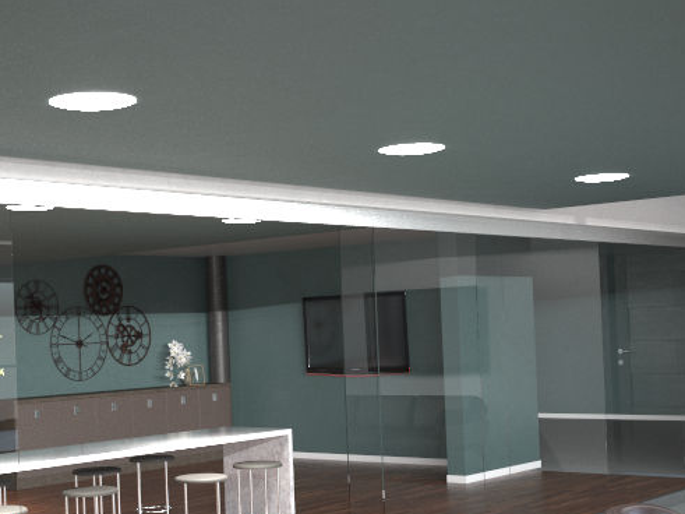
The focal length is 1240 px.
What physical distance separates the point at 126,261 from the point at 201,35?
10310 mm

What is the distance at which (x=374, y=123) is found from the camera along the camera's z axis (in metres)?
4.10

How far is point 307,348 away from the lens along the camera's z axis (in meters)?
13.0

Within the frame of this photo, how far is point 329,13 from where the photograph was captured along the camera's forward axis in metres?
2.64

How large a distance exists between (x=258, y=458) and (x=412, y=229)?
2582 millimetres

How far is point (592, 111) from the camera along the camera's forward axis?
4073 mm

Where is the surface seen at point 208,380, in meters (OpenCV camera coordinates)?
(-1.50, 1.38, 13.75)

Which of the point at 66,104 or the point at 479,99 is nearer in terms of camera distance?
the point at 66,104

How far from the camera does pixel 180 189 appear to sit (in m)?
5.15

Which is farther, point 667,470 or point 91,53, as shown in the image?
point 667,470

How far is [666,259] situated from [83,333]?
5.89m

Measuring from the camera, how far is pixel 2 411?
14.6 ft

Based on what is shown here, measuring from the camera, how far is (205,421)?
515 inches

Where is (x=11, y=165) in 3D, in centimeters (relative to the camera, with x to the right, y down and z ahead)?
(-121, -33, 445)

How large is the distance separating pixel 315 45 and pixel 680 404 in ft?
23.1

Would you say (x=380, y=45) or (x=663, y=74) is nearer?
(x=380, y=45)

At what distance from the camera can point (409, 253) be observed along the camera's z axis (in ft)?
21.7

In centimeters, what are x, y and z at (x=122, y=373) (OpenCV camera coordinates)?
(-229, 121, 1271)

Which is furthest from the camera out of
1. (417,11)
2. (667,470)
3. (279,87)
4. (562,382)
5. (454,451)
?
(667,470)

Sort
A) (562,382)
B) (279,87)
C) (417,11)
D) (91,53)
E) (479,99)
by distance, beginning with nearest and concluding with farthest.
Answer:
(417,11), (91,53), (279,87), (479,99), (562,382)

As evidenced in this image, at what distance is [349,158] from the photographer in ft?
16.1

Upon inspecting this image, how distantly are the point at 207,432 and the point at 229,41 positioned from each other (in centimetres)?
575

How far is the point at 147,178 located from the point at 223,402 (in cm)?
856
